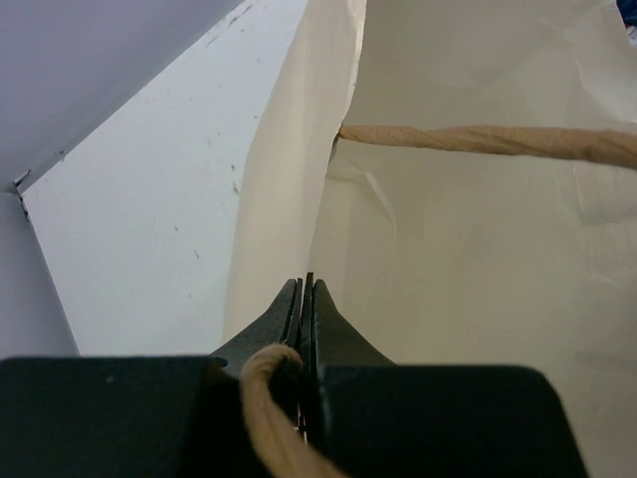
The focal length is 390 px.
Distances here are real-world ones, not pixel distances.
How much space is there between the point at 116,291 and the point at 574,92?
1.979ft

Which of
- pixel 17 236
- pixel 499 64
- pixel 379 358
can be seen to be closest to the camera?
pixel 379 358

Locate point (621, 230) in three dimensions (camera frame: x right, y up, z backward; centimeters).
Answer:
(28.3, 1.1, -36.6)

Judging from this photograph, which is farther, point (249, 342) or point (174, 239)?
point (174, 239)

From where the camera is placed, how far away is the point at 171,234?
0.50 m

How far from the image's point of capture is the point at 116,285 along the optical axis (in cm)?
51.1

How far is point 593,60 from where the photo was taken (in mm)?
424

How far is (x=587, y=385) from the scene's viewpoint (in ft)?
1.11

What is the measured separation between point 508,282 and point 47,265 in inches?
24.04

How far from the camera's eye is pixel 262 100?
1.622 feet

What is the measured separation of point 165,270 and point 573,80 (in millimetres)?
529

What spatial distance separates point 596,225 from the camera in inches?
14.76

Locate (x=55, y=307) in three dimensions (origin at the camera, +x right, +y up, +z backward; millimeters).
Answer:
(-378, -91, -538)

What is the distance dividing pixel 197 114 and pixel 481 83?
360mm

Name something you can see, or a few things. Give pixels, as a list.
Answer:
- paper bag [478,280]

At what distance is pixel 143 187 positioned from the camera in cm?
52.7

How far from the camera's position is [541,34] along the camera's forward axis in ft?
1.44

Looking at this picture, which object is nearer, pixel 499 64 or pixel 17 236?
pixel 499 64
